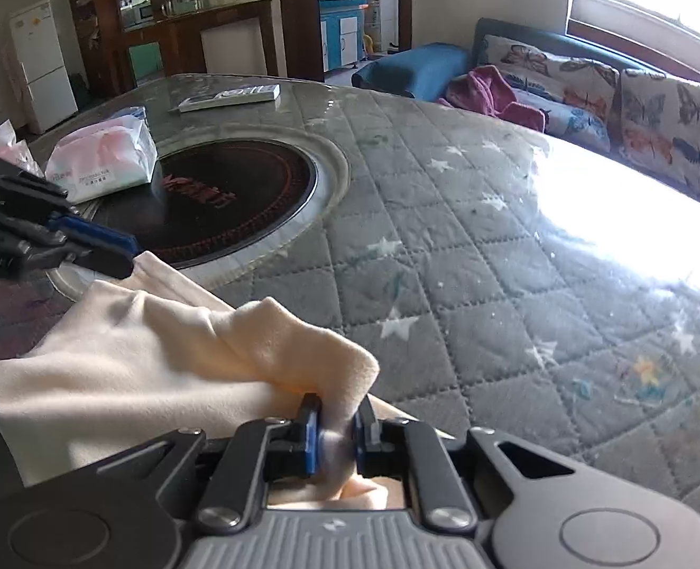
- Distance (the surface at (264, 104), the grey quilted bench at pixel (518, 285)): 0.45 m
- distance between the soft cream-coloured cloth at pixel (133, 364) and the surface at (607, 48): 2.00 m
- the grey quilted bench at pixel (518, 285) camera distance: 0.25 m
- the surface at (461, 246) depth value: 0.28 m
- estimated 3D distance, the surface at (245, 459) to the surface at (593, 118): 1.64 m
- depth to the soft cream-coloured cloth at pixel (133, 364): 0.14 m
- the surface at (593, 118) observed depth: 1.21 m
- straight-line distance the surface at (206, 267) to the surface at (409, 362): 0.15 m
